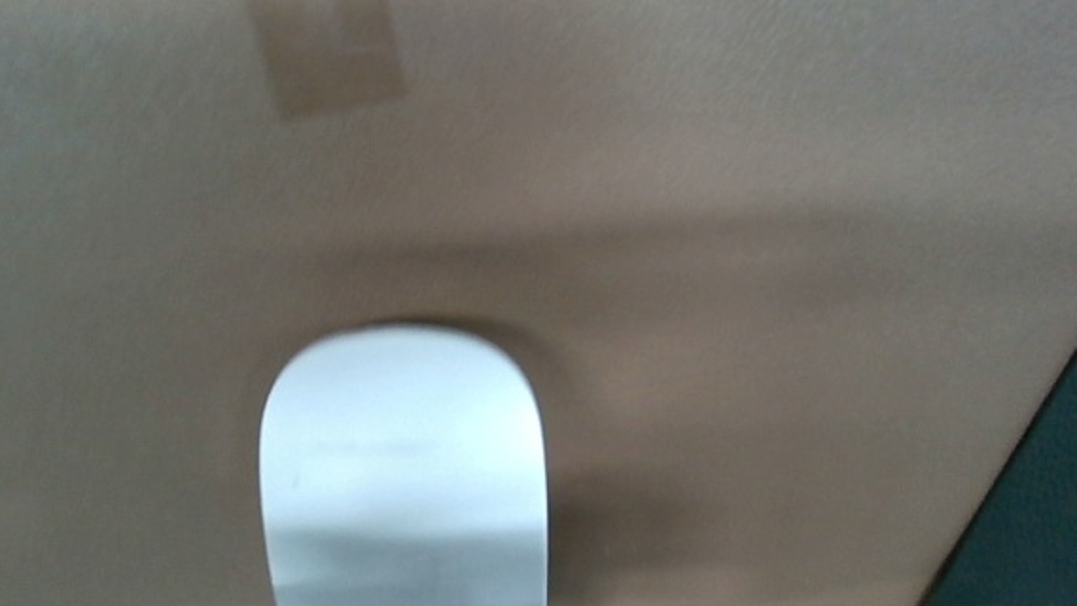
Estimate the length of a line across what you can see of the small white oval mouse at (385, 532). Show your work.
Actual size ≈ 5.9 cm
Endpoints: (264, 532), (547, 532)
Size in pixels = 547 - 264 = 283 px
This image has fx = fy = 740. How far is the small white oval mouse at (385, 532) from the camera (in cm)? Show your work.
Distance = focal length × actual size / size in pixels = 740 × 5.9 / 283 = 15.4 cm
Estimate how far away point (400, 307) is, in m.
0.153
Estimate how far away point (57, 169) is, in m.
0.142
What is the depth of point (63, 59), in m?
0.133
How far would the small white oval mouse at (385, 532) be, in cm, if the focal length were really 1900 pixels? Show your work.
Distance = focal length × actual size / size in pixels = 1900 × 5.9 / 283 = 39.6 cm
